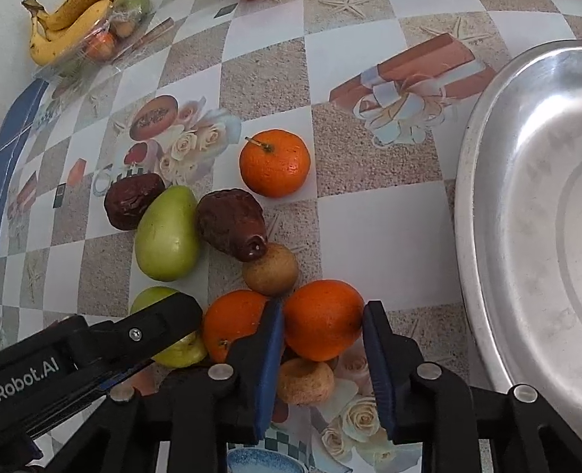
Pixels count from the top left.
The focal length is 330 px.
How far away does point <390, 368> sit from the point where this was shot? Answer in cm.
8.2 cm
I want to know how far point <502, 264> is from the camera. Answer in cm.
12.3 cm
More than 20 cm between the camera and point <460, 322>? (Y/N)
N
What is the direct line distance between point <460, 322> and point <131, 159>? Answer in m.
0.248 m
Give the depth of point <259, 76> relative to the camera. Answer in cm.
20.4 cm
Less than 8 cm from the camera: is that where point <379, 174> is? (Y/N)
N
